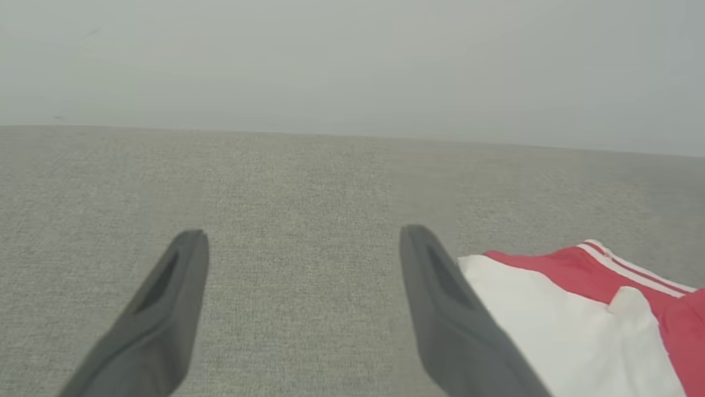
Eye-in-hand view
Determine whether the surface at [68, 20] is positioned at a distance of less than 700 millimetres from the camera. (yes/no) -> yes
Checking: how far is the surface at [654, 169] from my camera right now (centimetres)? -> Maybe 48.0 centimetres.
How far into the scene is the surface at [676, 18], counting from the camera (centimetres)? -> That's 62.3 centimetres.
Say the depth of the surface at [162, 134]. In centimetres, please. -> Roughly 44.5 centimetres from the viewpoint.
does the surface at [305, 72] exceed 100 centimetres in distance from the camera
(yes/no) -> no
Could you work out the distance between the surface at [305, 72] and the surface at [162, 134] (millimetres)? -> ~220 millimetres
